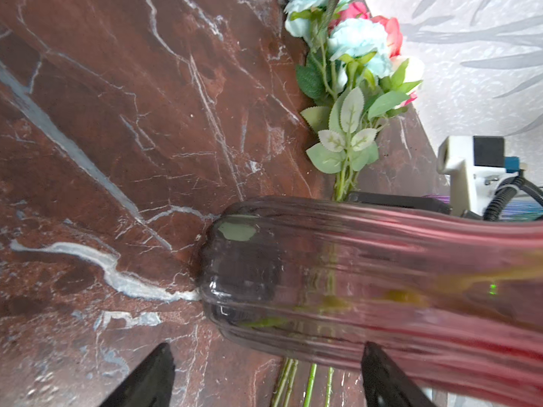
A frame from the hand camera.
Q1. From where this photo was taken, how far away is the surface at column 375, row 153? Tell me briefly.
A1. 31.7cm.

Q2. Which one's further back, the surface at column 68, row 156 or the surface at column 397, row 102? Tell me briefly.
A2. The surface at column 397, row 102, by depth.

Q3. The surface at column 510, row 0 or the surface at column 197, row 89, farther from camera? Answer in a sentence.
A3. The farther one is the surface at column 510, row 0.

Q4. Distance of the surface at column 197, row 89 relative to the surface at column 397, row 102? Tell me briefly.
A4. Straight line: 23.1cm.

